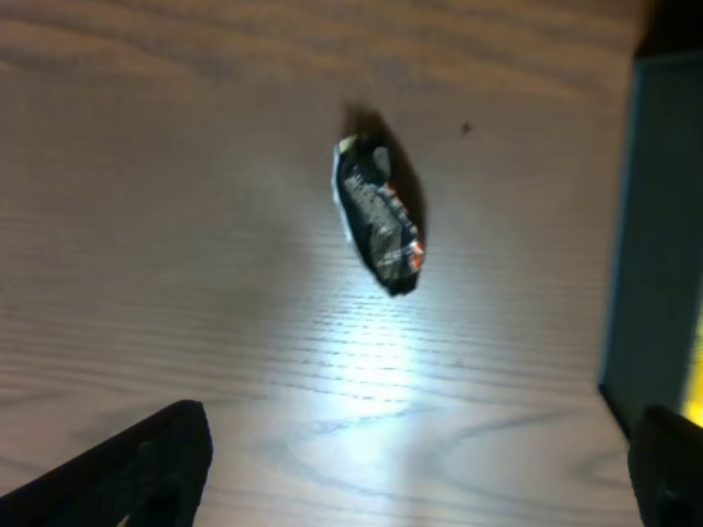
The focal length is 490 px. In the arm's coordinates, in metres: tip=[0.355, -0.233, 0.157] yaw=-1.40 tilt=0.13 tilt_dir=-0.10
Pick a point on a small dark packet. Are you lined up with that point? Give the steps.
Small dark packet: at (379, 229)
Going straight down, the gripper lands at: (403, 229)
Error right in the picture ≈ -0.011 m
Error up in the picture ≈ -0.001 m
Picture right, in the arm's axes = (cos(yaw), sin(yaw)) = (cos(-1.40), sin(-1.40)) = (0.170, -0.985)
Picture up, in the arm's axes = (-sin(yaw), cos(yaw)) = (0.985, 0.170)
Move = error right × picture right + error up × picture up = -0.011 × (0.170, -0.985) + (-0.001) × (0.985, 0.170) = (-0.003, 0.011) m
New position = tip + move = (0.355, -0.233) + (-0.003, 0.011) = (0.352, -0.222) m
Length of the move = √((-0.003)² + 0.011²) = 0.011 m
Lined up (within 0.02 m)? 0.011 < 0.02, so yes
